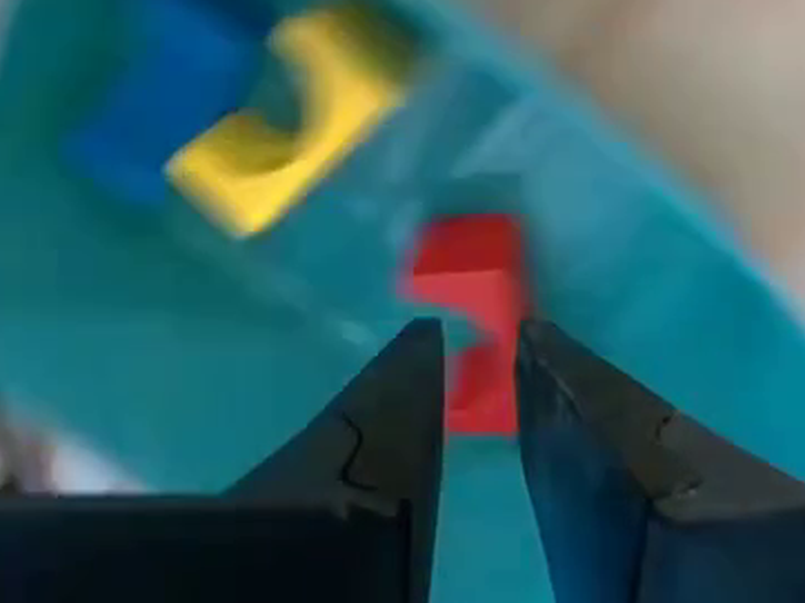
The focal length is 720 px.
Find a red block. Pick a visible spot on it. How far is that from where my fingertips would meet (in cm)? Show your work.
Where the fingertips would meet: at (485, 355), depth ≈ 11.0 cm
Red block: at (468, 277), depth ≈ 18.8 cm
Ahead = object depth - fingertip depth = 18.8 - 11.0 = 7.8 cm
Right of the fingertips ≈ 0.3 cm
Down from the fingertips ≈ -0.7 cm
Distance = √(ahead² + right² + down²) = √(7.8² + 0.3² + (-0.7)²) = 7.8 cm
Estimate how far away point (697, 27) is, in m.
0.180
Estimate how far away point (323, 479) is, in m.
0.061
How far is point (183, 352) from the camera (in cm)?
22.4
